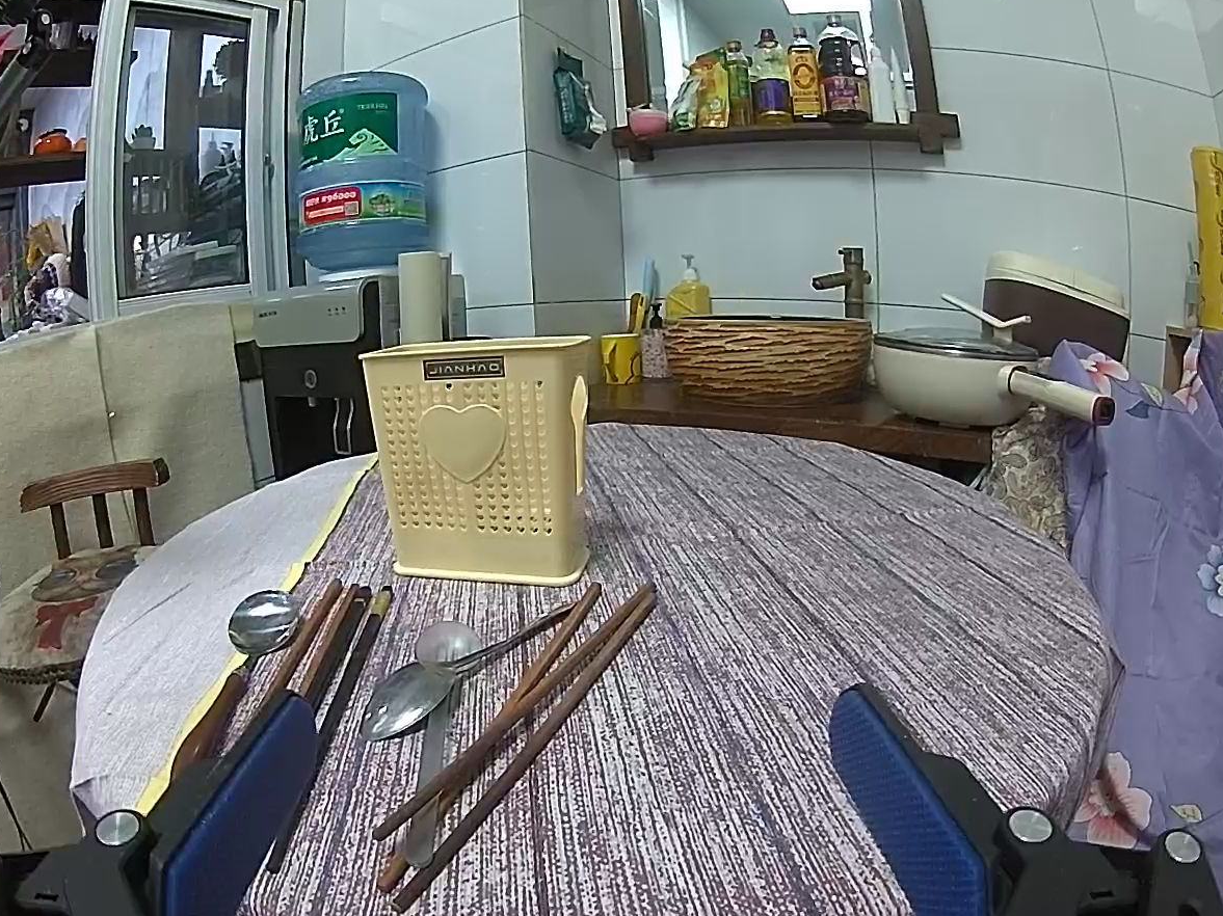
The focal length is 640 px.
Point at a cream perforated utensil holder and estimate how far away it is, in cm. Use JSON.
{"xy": [477, 426], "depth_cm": 38.2}
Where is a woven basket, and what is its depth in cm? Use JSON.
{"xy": [761, 360], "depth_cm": 93.3}
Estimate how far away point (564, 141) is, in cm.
113.6
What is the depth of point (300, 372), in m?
1.07
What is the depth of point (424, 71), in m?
1.06
